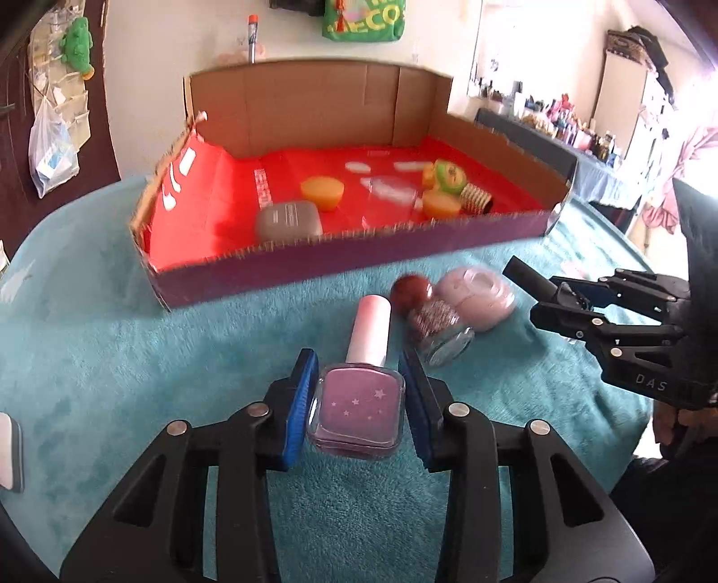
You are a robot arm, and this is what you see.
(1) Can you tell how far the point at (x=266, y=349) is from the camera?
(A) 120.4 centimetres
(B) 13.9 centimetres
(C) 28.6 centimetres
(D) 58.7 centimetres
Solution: (B) 13.9 centimetres
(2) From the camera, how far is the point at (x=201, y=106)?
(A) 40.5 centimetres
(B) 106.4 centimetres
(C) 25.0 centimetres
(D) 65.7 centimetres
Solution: (C) 25.0 centimetres
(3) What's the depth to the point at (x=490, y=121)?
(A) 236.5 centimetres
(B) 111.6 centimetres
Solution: (B) 111.6 centimetres
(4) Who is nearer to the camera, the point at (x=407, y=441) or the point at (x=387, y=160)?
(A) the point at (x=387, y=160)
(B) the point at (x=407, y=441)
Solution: (B) the point at (x=407, y=441)
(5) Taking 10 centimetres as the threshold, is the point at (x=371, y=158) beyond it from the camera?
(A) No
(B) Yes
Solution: (B) Yes
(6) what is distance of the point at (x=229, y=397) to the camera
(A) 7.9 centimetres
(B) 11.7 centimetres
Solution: (B) 11.7 centimetres
